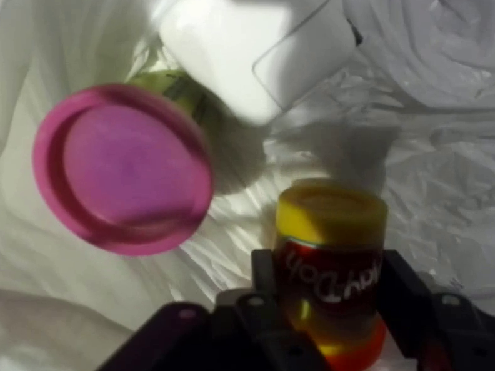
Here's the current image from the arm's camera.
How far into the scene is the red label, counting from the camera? 142 millimeters.
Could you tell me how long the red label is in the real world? 32 millimeters.
